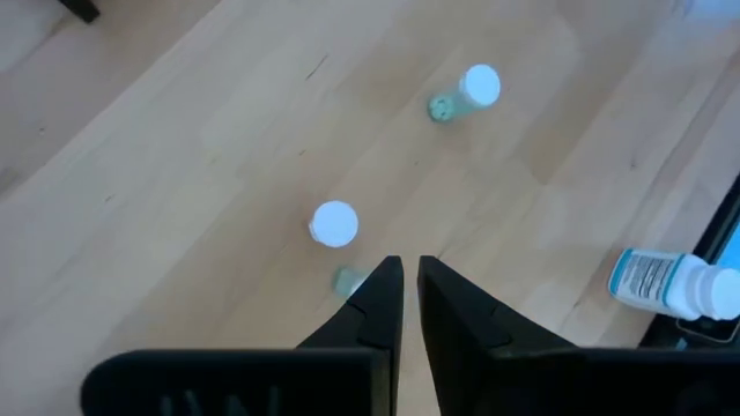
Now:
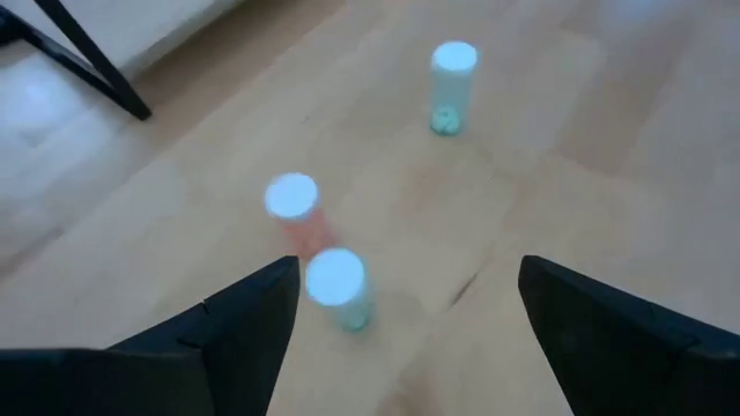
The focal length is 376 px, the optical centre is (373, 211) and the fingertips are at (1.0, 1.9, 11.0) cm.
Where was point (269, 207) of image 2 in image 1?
[316, 236]
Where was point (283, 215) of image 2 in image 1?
[330, 246]
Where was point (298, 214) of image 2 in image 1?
[342, 245]
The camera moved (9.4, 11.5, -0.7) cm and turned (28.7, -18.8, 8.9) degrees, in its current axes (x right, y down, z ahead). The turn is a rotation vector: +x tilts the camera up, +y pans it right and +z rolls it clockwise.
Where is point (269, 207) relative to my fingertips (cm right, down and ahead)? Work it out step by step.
In image 1: (316, 236)
Lens distortion: small
Without the rotation = (316, 236) rotated by (-28.7, 18.8, -8.9) degrees = (467, 453)
Disparity in y = 453 - 207 = 246 px
Pixels from centre = 453 - 211 = 242 px
Depth = (focal length × move down - pixels from centre × move ahead) / disparity = (376 × 11.5 - 242 × (-0.7)) / 246 = (4324 - (-169.4)) / 246 = 4493.4 / 246 = 18.3 cm
Right of the camera = (x - centre x) × depth / focal length = (269 - 373) × 18.3 / 376 = -5.1 cm
Down from the camera = (y - centre y) × depth / focal length = (207 - 211) × 18.3 / 376 = -0.2 cm
From the fingertips = (right, down, depth) - fingertips = (-5.1, -0.2, 18.3) - (1.0, 1.9, 11.0) = (-6.1, -2.1, 7.3) cm
Between the fingers? no
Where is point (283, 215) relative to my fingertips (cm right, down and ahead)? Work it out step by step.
In image 1: (330, 246)
Lens distortion: small
Without the rotation = (330, 246) rotated by (-28.7, 18.8, -8.9) degrees = (486, 467)
Disparity in y = 467 - 215 = 252 px
Pixels from centre = 467 - 211 = 256 px
Depth = (focal length × move down - pixels from centre × move ahead) / disparity = (376 × 11.5 - 256 × (-0.7)) / 252 = (4324 - (-179.2)) / 252 = 4503.2 / 252 = 17.9 cm
Right of the camera = (x - centre x) × depth / focal length = (283 - 373) × 17.9 / 376 = -4.3 cm
Down from the camera = (y - centre y) × depth / focal length = (215 - 211) × 17.9 / 376 = 0.2 cm
From the fingertips = (right, down, depth) - fingertips = (-4.3, 0.2, 17.9) - (1.0, 1.9, 11.0) = (-5.3, -1.7, 6.9) cm
Between the fingers? no
